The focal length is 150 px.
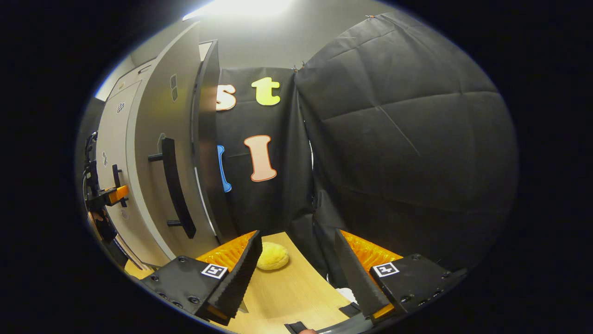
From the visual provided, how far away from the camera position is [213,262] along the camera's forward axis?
0.069 m

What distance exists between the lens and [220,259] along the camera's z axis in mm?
75

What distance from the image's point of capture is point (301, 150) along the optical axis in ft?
2.782

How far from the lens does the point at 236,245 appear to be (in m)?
0.097

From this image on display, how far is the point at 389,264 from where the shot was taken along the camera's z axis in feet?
0.191

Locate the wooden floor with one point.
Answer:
[292,297]

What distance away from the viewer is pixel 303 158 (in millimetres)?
854

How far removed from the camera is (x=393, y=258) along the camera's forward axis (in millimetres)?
69
